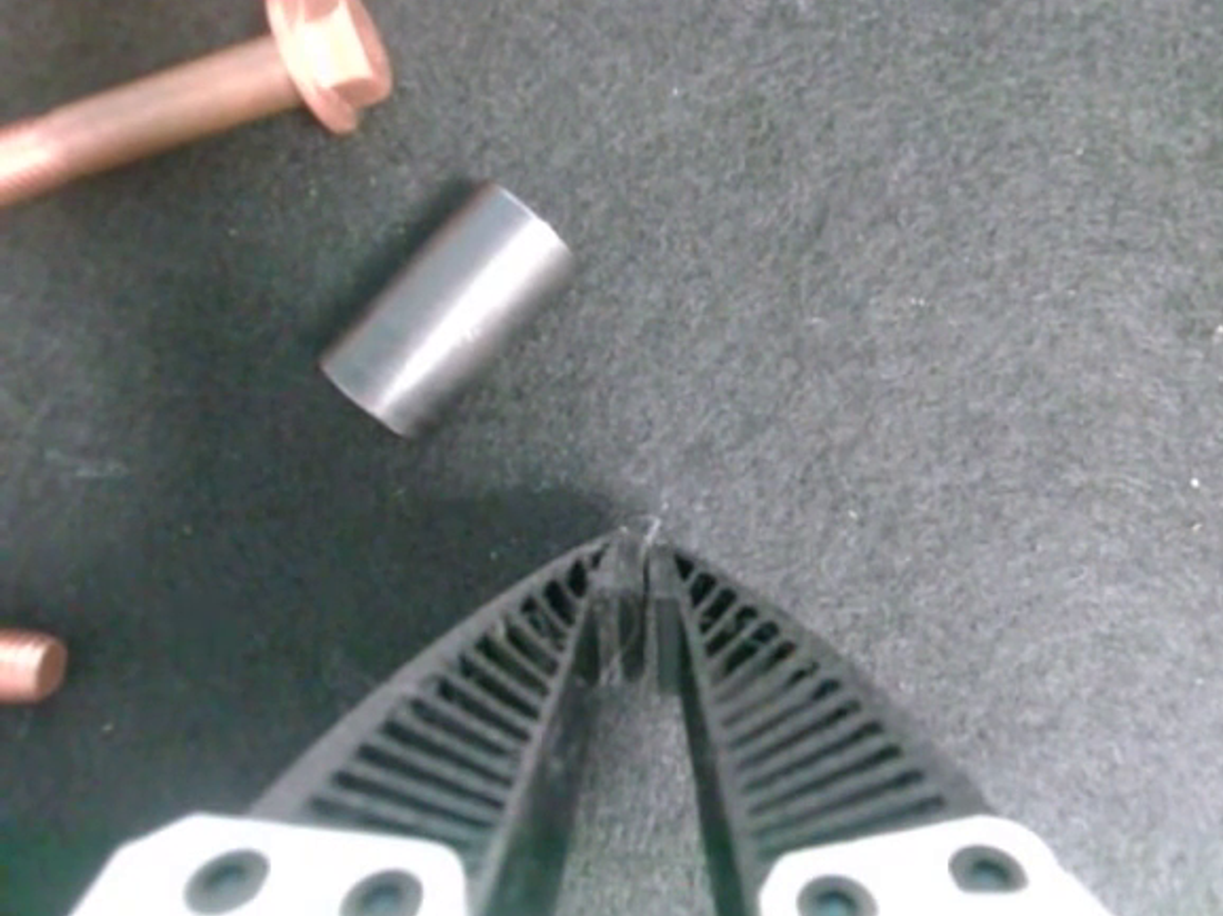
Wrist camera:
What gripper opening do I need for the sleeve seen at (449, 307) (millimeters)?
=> 17
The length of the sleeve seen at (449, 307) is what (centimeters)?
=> 3.4
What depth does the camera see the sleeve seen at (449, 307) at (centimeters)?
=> 12.7
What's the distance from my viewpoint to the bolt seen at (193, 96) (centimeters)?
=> 13.6
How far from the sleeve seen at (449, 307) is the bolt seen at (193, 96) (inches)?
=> 1.9
